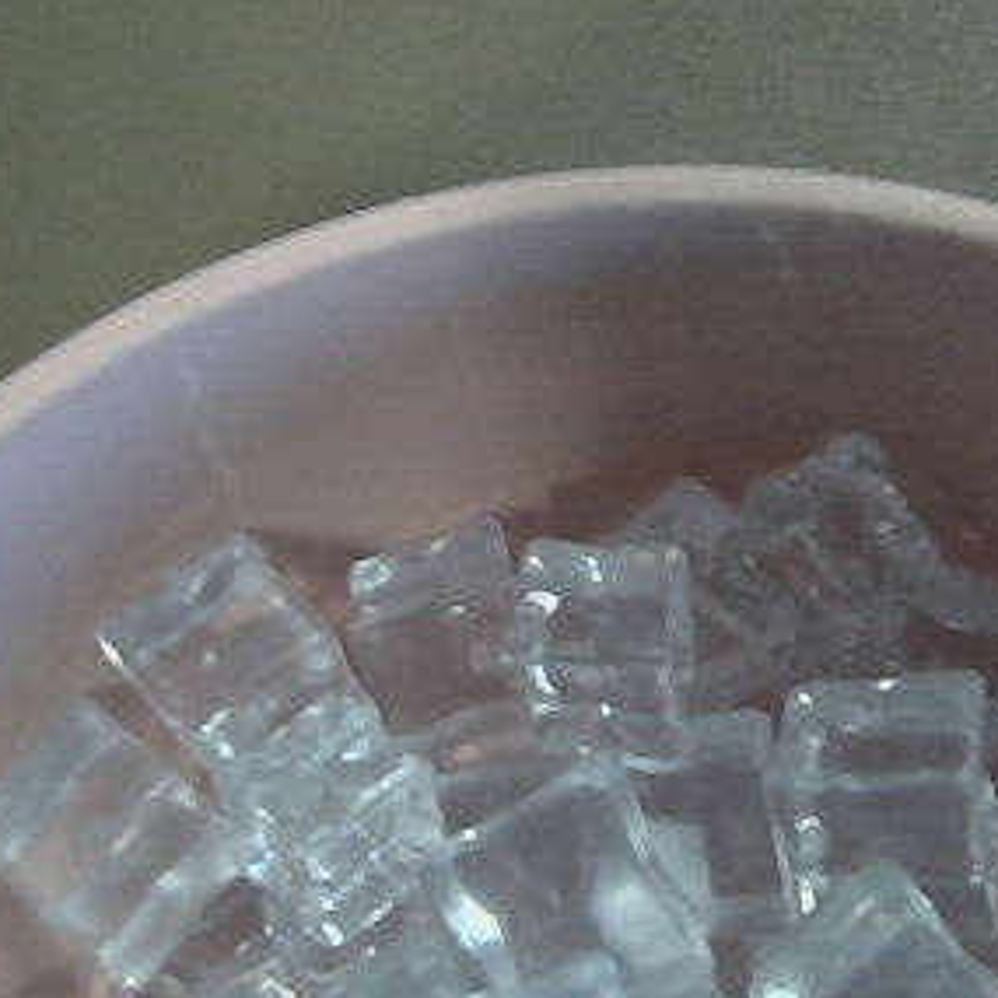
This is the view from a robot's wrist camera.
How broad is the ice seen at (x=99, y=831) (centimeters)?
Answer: 2.6 centimeters
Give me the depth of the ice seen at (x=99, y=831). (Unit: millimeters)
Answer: 188 millimeters
